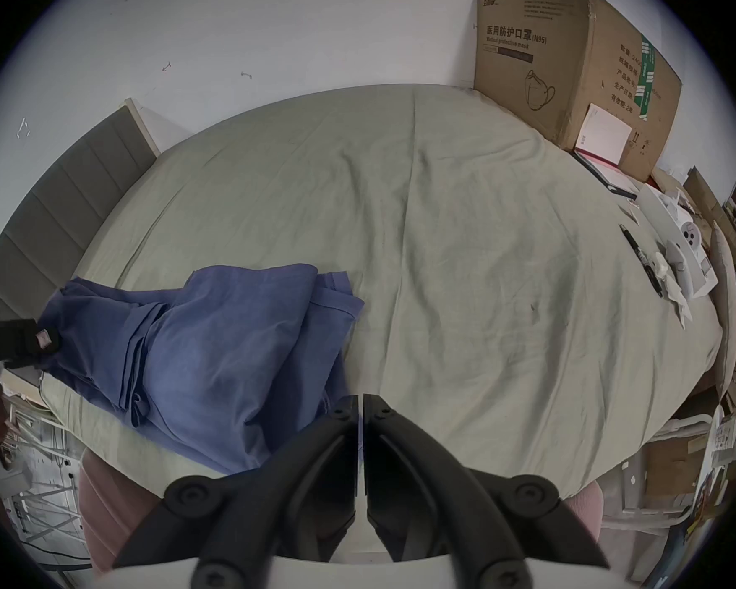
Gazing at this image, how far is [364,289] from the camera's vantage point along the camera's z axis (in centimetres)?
21.7

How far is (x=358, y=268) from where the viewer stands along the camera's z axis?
0.229 m

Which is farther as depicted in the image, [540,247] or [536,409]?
[540,247]

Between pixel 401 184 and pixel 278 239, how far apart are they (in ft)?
0.575

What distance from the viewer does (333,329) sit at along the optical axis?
18.7cm

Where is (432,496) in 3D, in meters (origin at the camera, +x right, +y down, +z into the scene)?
(0.017, 0.051, 0.045)

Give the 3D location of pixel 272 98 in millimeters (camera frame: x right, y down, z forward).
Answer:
(-384, -815, 716)

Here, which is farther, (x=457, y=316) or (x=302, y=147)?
(x=302, y=147)

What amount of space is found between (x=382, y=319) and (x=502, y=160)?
0.362 meters

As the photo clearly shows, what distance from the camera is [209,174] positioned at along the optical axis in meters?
0.401

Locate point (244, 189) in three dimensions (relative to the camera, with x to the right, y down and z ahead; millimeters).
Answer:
(-203, -176, 336)

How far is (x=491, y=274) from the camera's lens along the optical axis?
0.216 metres

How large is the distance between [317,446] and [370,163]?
0.369m

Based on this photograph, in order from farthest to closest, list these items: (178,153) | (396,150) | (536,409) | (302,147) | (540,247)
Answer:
(178,153) → (302,147) → (396,150) → (540,247) → (536,409)

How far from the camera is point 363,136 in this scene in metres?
0.395

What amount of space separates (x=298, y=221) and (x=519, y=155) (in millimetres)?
417

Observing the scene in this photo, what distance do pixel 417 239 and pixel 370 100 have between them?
1.998ft

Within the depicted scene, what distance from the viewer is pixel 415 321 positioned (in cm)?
19.7

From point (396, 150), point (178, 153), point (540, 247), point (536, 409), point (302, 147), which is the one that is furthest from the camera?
point (178, 153)

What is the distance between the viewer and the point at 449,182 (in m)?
0.295

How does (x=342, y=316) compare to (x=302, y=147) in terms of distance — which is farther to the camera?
(x=302, y=147)

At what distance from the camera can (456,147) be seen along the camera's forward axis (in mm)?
353

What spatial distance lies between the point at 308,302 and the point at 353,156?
282mm
